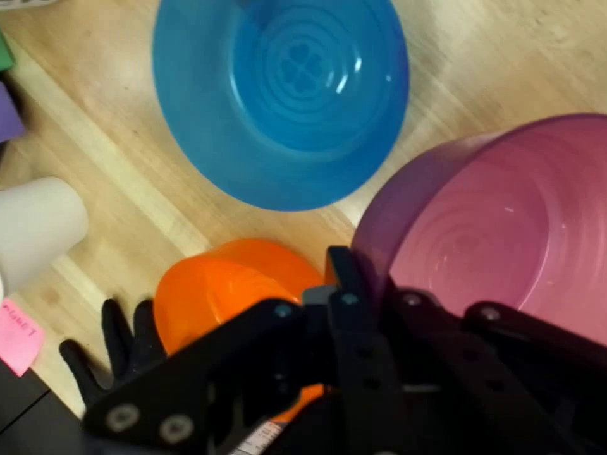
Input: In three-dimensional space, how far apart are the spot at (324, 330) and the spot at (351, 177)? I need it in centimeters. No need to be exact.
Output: 11cm
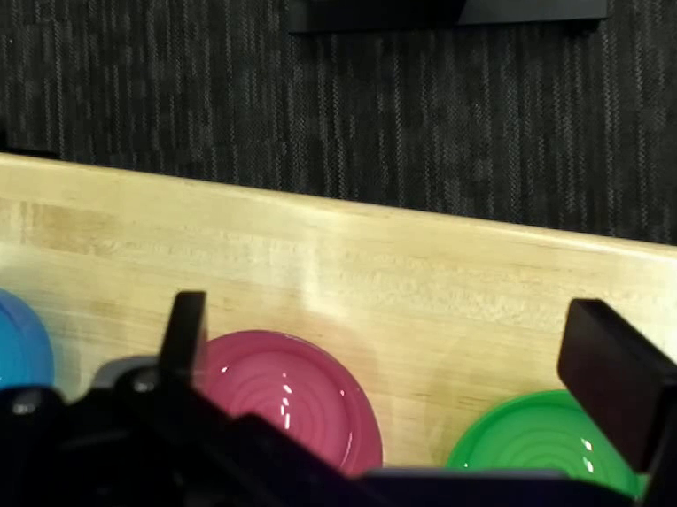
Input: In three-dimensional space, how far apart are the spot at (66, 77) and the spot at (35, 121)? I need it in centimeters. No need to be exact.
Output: 12cm
